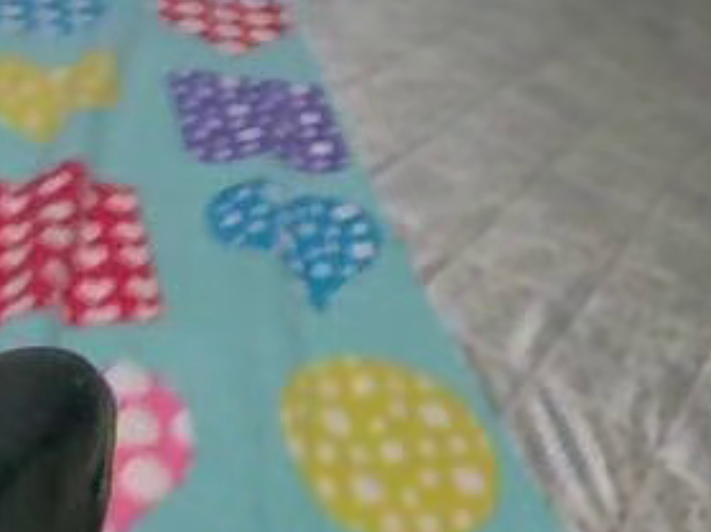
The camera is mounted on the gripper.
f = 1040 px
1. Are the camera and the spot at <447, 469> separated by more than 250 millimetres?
Yes.
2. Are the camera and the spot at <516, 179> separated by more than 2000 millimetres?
No.
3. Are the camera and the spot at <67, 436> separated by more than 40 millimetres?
Yes.
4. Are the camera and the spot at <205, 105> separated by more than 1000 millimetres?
No.
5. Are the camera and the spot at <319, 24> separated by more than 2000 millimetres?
No.
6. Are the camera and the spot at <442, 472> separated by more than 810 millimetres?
No.
